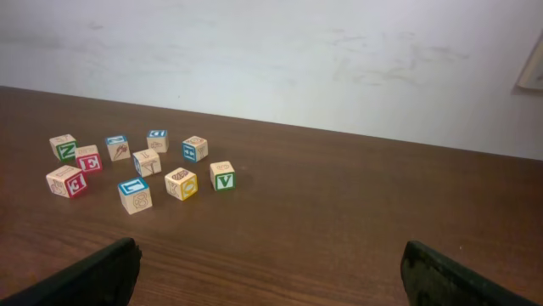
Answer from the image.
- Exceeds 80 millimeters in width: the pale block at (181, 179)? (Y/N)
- N.
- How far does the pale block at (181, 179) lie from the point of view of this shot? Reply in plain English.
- 371 millimeters.
